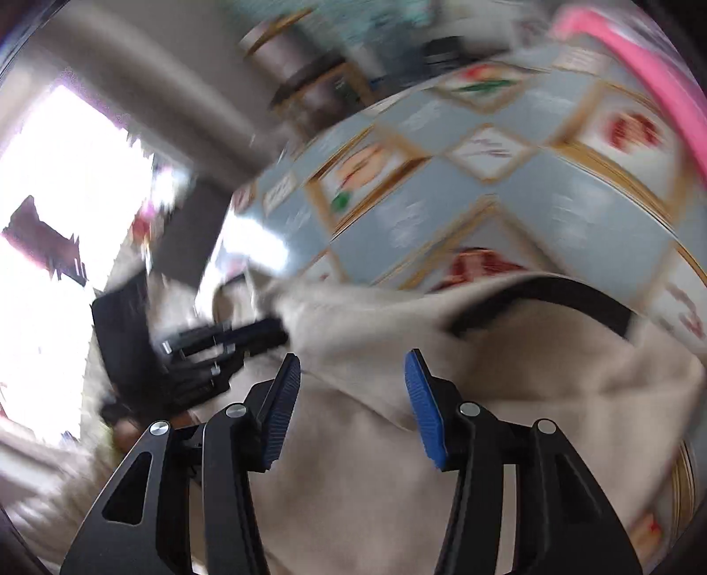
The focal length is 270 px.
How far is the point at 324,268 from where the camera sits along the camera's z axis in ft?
0.837

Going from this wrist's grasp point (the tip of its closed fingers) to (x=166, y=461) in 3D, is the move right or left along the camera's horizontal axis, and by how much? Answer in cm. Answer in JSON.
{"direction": "left", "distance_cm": 5.1}

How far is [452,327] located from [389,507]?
112 mm

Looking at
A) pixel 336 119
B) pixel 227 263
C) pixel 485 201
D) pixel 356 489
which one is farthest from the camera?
pixel 336 119

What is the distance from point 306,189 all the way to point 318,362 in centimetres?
24.3

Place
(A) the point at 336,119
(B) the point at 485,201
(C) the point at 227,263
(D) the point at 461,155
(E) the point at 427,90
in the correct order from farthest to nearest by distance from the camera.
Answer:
(A) the point at 336,119 > (C) the point at 227,263 > (E) the point at 427,90 > (D) the point at 461,155 > (B) the point at 485,201

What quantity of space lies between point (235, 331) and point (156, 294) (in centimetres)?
249.2

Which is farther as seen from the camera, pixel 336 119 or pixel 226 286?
pixel 336 119

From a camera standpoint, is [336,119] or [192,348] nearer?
[192,348]

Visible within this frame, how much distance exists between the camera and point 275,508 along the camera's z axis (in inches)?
6.40

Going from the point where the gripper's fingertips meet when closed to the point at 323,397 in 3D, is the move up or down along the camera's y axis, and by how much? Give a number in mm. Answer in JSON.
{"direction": "down", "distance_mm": 37}

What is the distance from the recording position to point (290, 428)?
7.46 inches

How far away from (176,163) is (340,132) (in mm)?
1305

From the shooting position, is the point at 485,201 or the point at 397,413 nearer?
the point at 397,413

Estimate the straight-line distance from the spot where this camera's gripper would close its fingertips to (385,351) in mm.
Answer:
30

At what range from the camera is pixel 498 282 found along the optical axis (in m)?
0.123

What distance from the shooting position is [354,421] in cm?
15.5

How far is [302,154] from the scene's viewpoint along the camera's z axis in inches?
15.27

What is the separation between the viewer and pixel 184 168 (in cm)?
117.5

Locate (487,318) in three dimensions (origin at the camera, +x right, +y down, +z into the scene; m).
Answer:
(0.072, 0.013, 0.130)

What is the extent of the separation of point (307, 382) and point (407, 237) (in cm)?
13.8

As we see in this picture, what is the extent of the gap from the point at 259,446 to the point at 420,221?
0.649 ft

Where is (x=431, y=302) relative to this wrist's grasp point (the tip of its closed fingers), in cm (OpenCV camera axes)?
(4.3, -3.1, 1.5)

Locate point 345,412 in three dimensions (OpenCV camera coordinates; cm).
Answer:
(-0.3, 7.7, 16.3)

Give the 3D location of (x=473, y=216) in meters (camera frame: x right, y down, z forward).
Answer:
(0.094, -0.058, 0.187)

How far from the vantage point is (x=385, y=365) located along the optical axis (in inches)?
5.94

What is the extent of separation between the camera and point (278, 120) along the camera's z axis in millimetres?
1360
